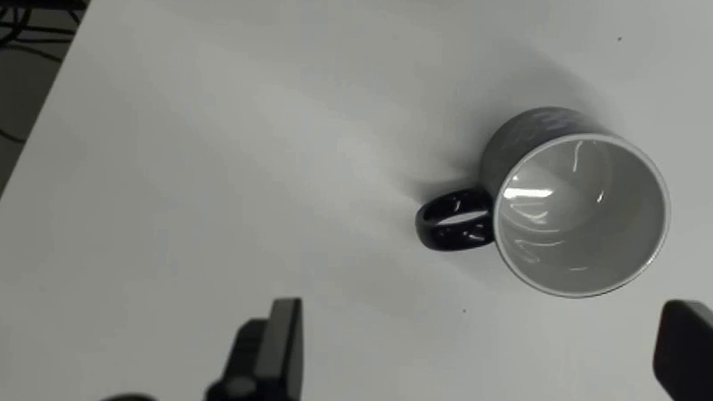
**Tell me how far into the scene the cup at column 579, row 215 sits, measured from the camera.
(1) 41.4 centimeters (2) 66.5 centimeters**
1

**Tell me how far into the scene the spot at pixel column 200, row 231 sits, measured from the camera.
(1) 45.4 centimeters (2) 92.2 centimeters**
1

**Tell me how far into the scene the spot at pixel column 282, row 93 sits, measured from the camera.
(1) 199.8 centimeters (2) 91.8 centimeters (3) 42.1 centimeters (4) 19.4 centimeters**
3

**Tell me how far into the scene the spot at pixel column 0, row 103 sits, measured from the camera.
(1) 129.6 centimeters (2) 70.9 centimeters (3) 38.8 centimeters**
1

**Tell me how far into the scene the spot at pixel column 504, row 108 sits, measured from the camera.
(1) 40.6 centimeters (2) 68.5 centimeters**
1

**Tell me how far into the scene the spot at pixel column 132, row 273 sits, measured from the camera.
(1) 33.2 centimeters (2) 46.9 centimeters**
2

